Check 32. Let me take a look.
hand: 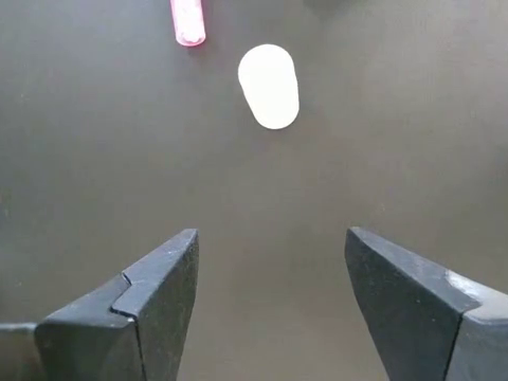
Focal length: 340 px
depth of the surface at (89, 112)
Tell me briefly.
I'd say 11.0 inches.

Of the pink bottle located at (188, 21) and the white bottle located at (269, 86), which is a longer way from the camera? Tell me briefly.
Looks like the pink bottle.

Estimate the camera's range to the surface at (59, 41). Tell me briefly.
Around 11.6 inches.

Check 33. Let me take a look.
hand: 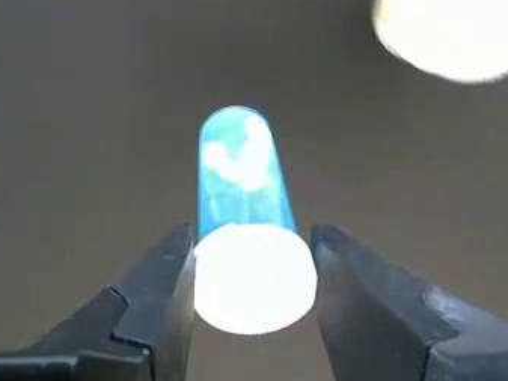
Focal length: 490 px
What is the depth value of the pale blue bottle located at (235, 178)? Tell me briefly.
It's 4.4 inches away.

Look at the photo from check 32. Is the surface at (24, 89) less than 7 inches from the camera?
no

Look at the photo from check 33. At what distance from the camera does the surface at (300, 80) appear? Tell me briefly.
Looks like 7.3 inches.

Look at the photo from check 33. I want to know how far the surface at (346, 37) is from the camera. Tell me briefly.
Maybe 7.1 inches.

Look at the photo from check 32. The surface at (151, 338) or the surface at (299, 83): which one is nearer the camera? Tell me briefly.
The surface at (151, 338), I think.

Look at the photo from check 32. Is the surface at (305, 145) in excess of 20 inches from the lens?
no

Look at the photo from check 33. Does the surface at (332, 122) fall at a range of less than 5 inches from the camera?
no

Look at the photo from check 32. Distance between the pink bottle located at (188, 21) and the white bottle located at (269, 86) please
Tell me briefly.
About 4.3 inches, straight-line.

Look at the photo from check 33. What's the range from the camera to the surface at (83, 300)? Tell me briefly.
That's 9.1 inches.

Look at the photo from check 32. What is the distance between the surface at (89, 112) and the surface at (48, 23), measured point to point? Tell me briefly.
Somewhere around 3.9 inches.

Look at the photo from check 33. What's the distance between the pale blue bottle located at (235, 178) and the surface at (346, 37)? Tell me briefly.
Best guess: 3.7 inches.

